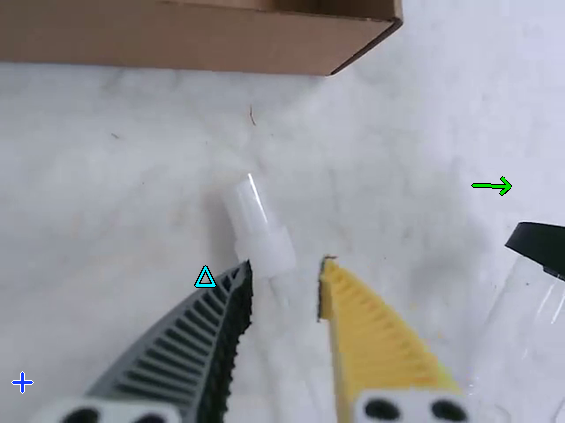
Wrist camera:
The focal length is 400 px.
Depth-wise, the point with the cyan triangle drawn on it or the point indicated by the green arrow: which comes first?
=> the point with the cyan triangle drawn on it
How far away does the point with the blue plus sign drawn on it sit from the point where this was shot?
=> 13.9 cm
